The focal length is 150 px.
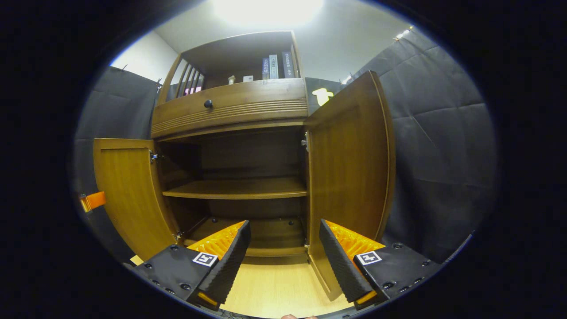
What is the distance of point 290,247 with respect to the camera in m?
0.464

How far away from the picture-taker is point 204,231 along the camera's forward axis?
537mm

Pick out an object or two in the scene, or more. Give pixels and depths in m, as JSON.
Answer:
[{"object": "dark knob", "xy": [207, 104], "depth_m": 0.338}, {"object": "wooden shoe cabinet", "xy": [230, 110], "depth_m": 0.358}]

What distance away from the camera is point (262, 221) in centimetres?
71.7

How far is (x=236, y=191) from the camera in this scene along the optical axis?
42.5 cm

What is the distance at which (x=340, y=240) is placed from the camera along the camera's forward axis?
95mm

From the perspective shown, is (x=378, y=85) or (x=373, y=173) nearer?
(x=378, y=85)

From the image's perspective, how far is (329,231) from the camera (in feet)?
0.368

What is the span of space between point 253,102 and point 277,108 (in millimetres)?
72

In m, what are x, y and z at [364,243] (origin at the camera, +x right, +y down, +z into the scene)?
(0.062, 0.071, 0.082)

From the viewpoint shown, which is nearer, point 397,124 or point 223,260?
point 223,260

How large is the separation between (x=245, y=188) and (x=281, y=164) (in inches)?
11.26

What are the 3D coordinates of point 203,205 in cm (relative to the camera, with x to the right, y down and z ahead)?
(-46.0, 27.1, 67.0)

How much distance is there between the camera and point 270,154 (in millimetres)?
689

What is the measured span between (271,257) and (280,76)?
892 millimetres

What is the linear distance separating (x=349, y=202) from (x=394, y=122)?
853 mm

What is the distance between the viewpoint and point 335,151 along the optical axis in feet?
0.681

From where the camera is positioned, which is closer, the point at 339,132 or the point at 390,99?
the point at 339,132
